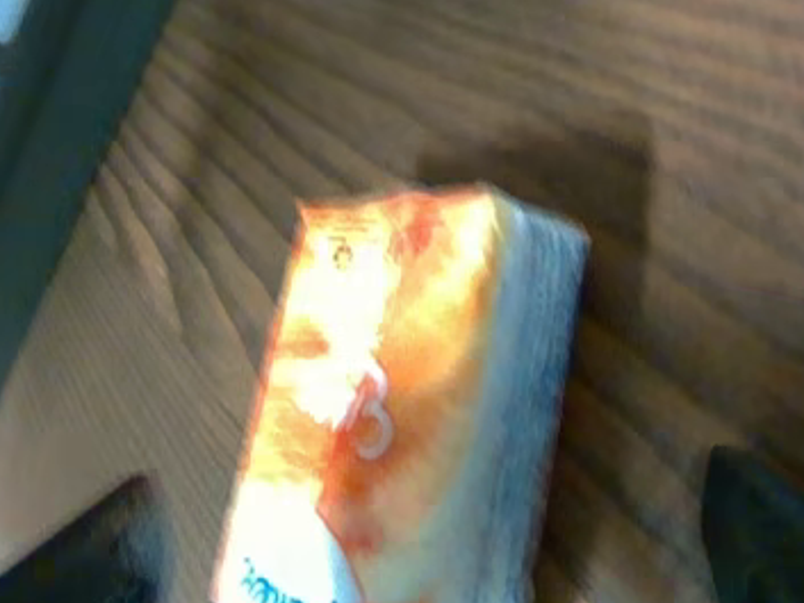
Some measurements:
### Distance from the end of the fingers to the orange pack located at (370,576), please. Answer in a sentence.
The gap between the jaw tips and the orange pack located at (370,576) is about 0.3 inches.

